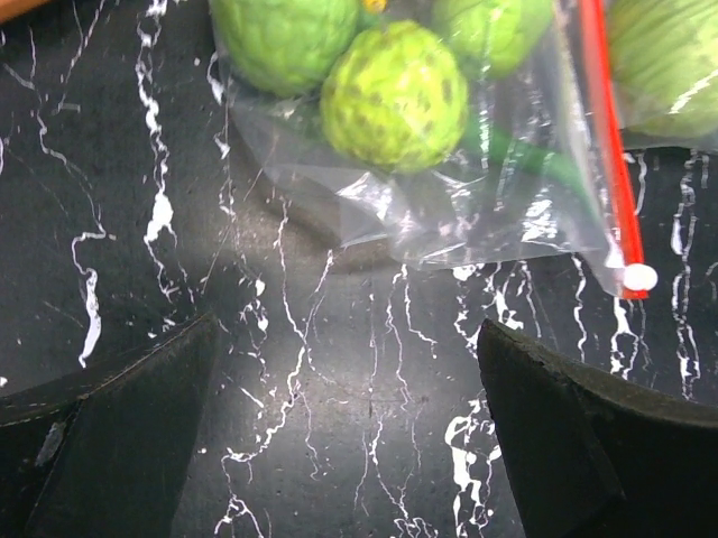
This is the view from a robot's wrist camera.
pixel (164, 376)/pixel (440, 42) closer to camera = pixel (164, 376)
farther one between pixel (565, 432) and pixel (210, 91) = pixel (210, 91)
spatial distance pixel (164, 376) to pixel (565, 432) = 92 mm
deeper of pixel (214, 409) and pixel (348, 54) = pixel (214, 409)
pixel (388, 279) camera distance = 279 mm
